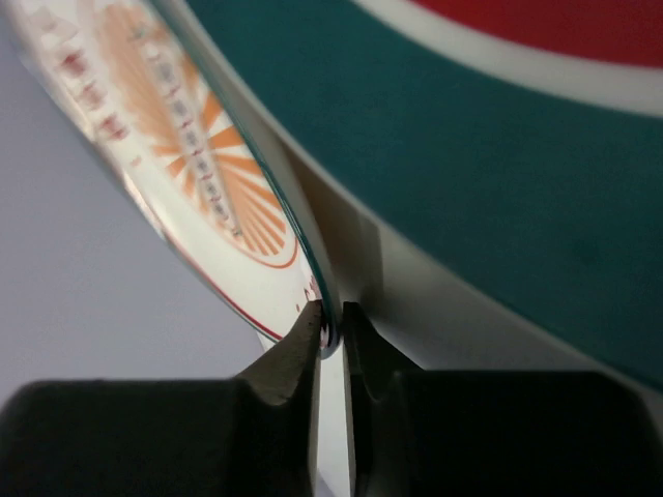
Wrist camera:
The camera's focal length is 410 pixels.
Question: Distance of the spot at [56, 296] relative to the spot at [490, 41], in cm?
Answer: 33 centimeters

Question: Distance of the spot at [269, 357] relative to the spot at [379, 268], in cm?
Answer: 4 centimeters

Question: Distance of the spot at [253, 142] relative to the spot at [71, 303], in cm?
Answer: 26 centimeters

